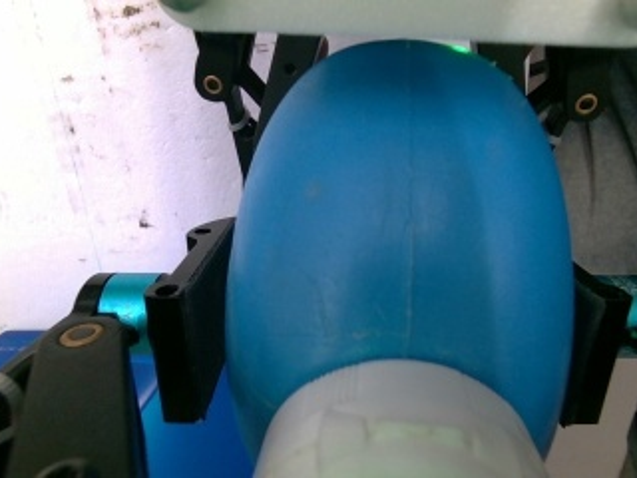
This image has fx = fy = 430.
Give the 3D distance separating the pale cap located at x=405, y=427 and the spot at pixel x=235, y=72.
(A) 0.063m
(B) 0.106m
B
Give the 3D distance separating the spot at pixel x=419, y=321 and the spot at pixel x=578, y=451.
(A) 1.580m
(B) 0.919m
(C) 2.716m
A
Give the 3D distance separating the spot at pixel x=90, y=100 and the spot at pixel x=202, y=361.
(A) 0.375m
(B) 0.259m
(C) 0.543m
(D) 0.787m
B
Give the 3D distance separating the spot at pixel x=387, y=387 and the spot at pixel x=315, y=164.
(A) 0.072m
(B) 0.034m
B
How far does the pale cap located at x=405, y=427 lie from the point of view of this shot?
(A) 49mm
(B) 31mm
A
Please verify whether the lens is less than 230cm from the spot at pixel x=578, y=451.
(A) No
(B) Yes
B
